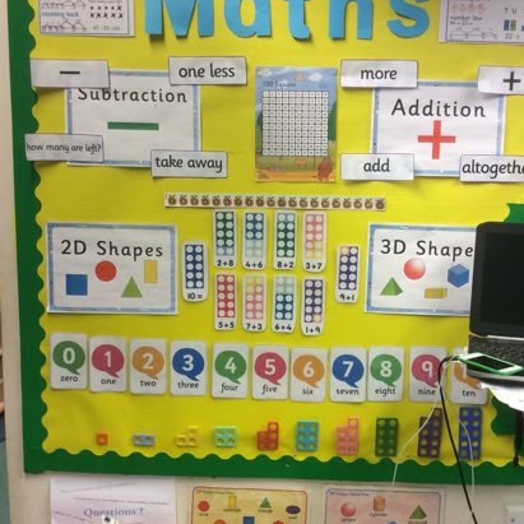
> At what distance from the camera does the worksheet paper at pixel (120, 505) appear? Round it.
7 feet
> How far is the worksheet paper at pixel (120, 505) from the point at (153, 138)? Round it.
3 feet
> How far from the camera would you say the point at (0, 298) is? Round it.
7 feet
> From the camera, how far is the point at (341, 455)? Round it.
7 feet
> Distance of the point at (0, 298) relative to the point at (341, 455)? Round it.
3 feet
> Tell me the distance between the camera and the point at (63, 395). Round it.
7 feet
